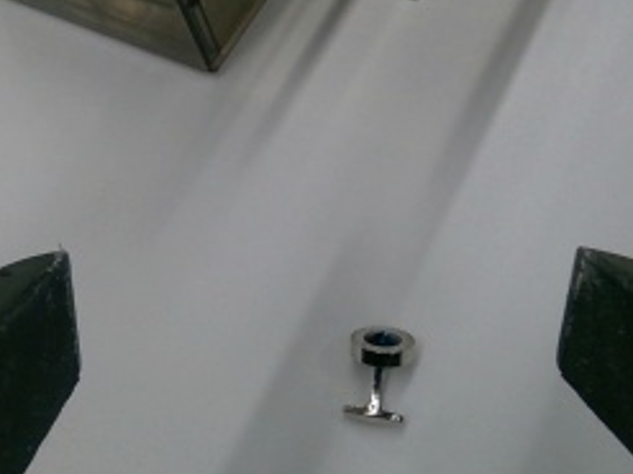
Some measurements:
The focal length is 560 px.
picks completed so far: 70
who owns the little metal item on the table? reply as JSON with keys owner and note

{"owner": null, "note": "can't tell ownership from a photo"}

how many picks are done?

70 picks

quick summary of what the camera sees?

A small silver cufflink with a dark blue centre lies on a plain pale surface between two dark gripper fingers, with the corner of a see-through box-like object at the top left.

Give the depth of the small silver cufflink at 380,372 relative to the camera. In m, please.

It's 0.169 m away.

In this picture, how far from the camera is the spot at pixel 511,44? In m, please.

It's 0.208 m away.

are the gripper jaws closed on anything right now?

no, they're open

